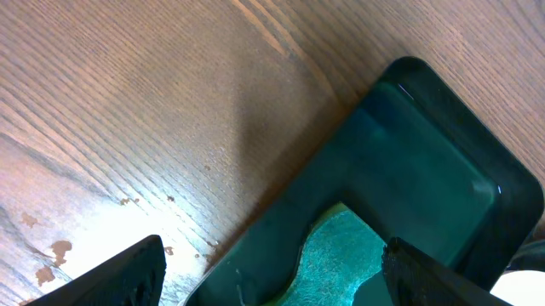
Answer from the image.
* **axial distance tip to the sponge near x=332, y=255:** 3.4 inches
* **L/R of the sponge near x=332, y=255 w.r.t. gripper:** Right
